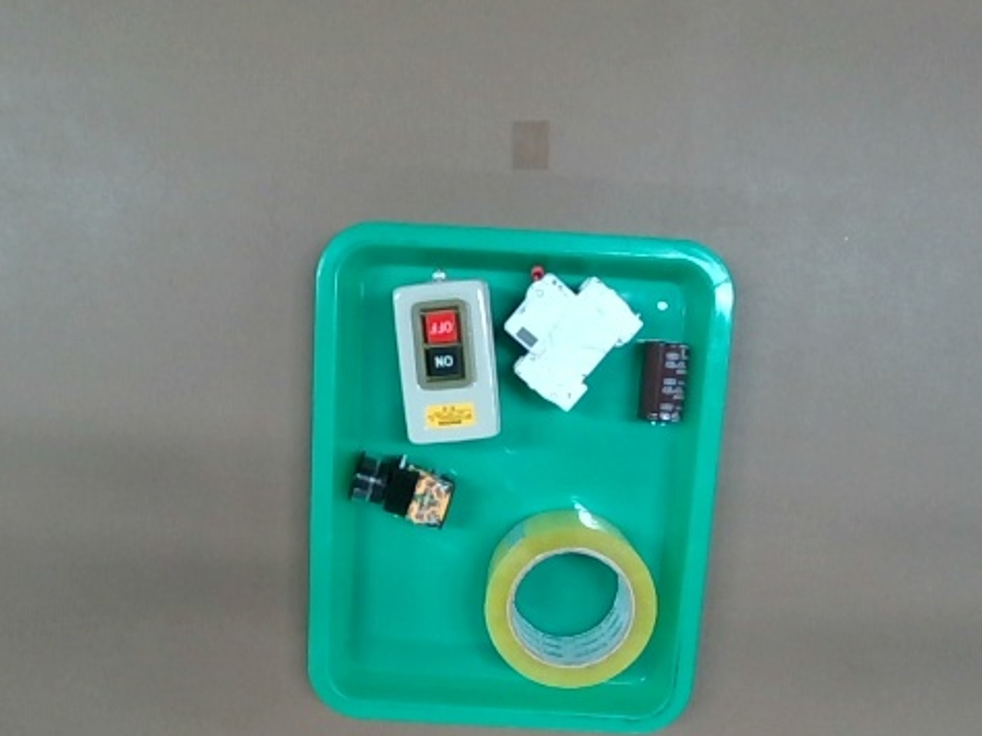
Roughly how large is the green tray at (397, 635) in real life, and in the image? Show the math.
Actual span ≈ 32.8 cm
Edge pixels: (500, 723), (527, 232)
Span in pixels = sqrt((527 - 500)^2 + (723 - 232)^2) = 492 px
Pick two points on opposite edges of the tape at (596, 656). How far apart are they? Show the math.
Actual span ≈ 10.9 cm
Edge pixels: (486, 598), (656, 598)
Span in pixels = 656 - 486 = 170 px
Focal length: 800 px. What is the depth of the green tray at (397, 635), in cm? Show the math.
Distance from the camera = focal length * actual span / span in pixels = 800 * 32.8 / 492 = 53.3 cm
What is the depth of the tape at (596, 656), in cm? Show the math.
Distance from the camera = focal length * actual span / span in pixels = 800 * 10.9 / 170 = 51.3 cm
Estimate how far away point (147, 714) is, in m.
0.585
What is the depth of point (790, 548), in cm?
55.6
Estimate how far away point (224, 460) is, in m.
0.549
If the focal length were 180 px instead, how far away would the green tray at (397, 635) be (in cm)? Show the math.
Distance from the camera = focal length * actual span / span in pixels = 180 * 32.8 / 492 = 12.0 cm
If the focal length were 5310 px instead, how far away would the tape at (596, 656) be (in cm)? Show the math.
Distance from the camera = focal length * actual span / span in pixels = 5310 * 10.9 / 170 = 340.5 cm
